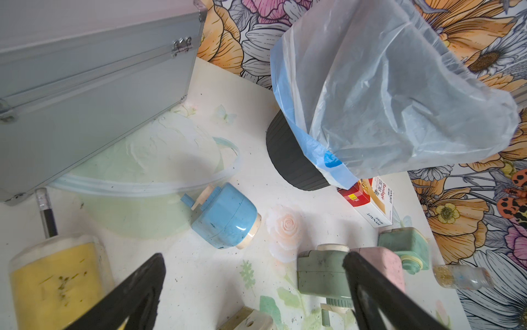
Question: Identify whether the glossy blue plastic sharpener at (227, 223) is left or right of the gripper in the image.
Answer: From what I can see, left.

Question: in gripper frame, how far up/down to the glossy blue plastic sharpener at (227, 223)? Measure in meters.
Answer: The gripper should go 0.070 m down.

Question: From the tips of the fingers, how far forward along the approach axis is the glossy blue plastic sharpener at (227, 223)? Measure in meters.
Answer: 0.097 m.

